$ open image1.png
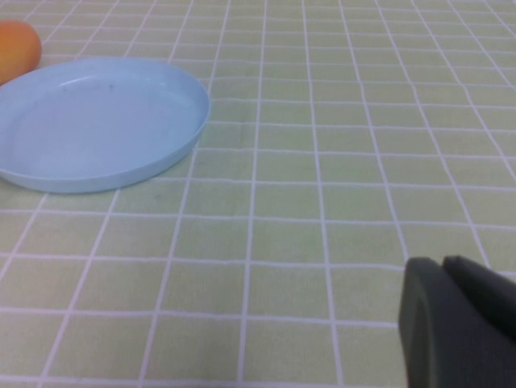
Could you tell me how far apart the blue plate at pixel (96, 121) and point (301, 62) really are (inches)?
9.1 inches.
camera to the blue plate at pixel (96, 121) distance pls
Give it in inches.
16.9 inches.
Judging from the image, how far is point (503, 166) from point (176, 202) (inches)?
10.3 inches.
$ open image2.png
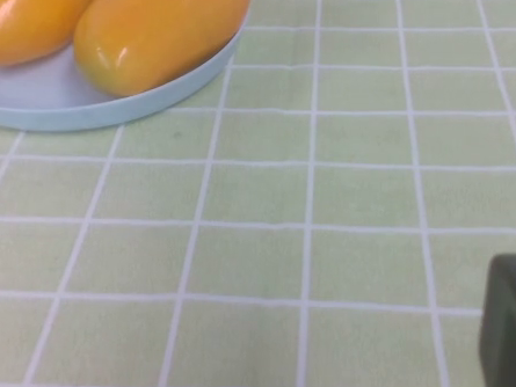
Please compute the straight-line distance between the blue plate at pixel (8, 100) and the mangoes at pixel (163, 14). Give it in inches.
3.8 inches.
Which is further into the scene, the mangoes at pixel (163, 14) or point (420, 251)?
The mangoes at pixel (163, 14).
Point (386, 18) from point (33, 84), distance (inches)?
8.5 inches.
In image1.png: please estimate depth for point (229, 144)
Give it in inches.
16.2 inches.
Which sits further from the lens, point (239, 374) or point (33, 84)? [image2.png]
Point (33, 84).
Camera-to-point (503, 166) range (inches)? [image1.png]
15.6 inches.
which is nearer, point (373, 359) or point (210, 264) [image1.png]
Point (373, 359).
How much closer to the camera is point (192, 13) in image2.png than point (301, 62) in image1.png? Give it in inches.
6.5 inches.
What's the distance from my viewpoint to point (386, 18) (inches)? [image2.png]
17.2 inches.
